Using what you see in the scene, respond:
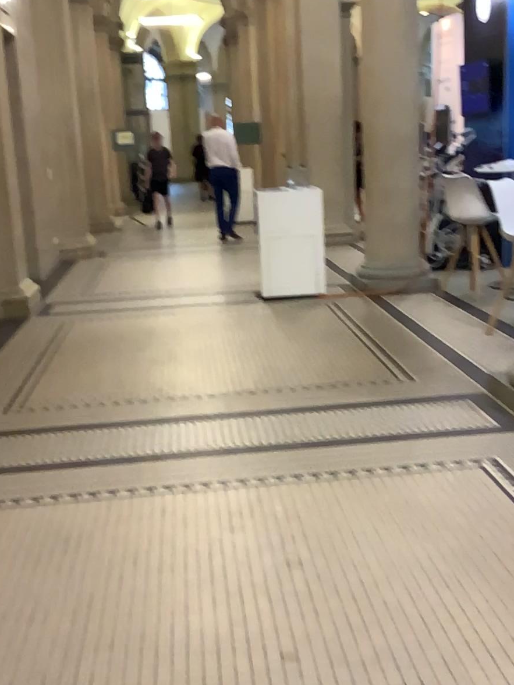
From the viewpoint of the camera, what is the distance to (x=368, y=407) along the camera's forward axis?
491 centimetres

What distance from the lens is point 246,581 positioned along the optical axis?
315 cm

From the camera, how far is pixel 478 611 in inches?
113

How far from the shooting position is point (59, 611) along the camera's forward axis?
3005mm

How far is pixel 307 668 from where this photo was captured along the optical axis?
262 cm

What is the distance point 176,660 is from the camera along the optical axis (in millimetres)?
2693

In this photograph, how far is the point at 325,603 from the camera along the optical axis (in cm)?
298

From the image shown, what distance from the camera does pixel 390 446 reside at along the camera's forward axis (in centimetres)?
442
